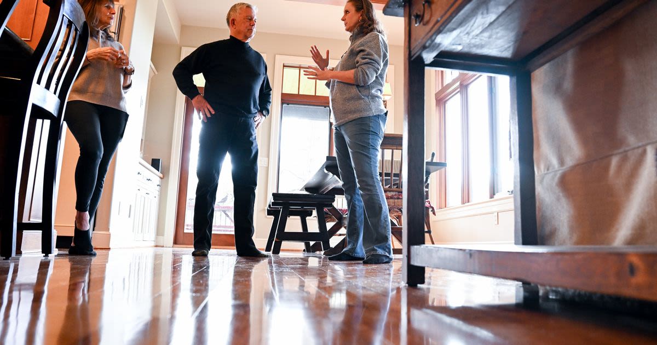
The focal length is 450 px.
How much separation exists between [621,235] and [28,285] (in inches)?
42.6

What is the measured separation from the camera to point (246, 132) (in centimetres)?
232

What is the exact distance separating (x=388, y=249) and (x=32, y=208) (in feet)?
5.34

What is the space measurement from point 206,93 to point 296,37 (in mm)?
4301

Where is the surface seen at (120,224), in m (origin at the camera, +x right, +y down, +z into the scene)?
(-1.78, 0.44, 3.88)

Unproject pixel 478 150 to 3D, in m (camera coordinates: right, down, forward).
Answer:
(1.73, -0.25, 5.24)

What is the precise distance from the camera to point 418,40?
3.27ft

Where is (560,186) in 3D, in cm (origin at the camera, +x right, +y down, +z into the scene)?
(55, 3, 107)

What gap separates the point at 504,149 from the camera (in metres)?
4.68

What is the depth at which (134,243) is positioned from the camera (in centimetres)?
444

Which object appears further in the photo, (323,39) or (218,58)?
(323,39)

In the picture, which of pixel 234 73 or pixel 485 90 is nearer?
pixel 234 73

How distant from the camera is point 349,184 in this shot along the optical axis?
86.0 inches

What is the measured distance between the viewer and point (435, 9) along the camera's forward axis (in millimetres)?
900

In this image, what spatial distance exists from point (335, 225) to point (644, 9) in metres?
3.15

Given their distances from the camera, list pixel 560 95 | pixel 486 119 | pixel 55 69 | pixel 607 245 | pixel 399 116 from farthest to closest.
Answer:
pixel 399 116 → pixel 486 119 → pixel 55 69 → pixel 560 95 → pixel 607 245

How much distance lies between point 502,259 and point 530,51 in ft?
2.21

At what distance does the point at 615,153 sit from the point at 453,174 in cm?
513

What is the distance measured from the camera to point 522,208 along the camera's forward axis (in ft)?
3.84

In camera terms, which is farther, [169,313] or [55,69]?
[55,69]

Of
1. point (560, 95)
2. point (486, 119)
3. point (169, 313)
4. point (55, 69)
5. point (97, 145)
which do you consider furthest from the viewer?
point (486, 119)

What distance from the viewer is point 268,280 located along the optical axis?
3.24 ft

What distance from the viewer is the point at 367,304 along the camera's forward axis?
0.63 metres
